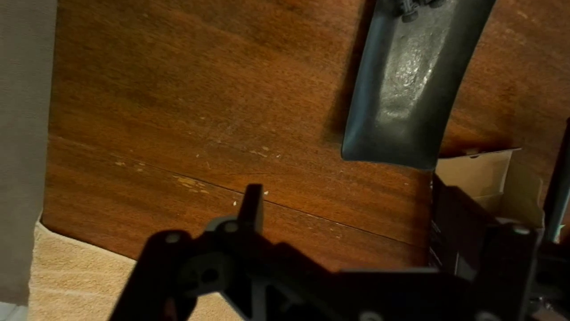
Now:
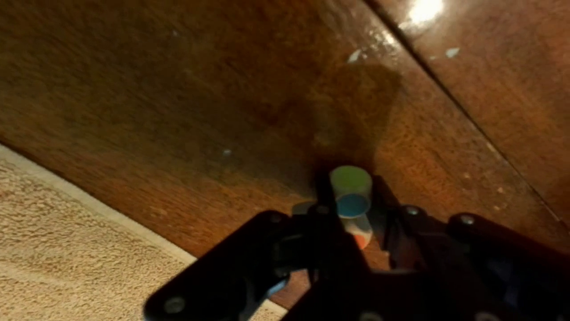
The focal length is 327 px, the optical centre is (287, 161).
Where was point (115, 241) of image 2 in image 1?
hidden
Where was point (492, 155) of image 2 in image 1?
[313, 217]
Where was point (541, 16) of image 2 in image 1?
[287, 174]
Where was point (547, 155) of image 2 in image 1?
[337, 211]
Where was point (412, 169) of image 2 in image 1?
[283, 231]
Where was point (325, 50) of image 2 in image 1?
[224, 204]
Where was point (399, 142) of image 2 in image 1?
[270, 223]
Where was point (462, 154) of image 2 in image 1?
[299, 220]
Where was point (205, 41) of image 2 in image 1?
[186, 213]
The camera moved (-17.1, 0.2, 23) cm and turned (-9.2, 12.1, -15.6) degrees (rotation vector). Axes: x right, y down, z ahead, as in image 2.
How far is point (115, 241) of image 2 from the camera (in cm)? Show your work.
Match in image 1: hidden, so can't triangulate
Depth: about 18.9 cm
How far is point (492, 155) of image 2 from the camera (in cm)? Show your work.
Match in image 1: (313, 217)
Lens distortion: small
Corrected for the turn = (313, 217) rotated by (9.2, -12.1, 15.6) degrees = (236, 160)
Shift in x = 236 - 492 = -256 px
Pixels from centre = 236 - 287 = -51 px
Depth = (focal length * move right - pixels from centre * move ahead) / shift = (327 * (-17.1) - (-51) * 23) / (-256) = (-5591.7 - (-1173)) / (-256) = -4418.7 / (-256) = 17.3 cm
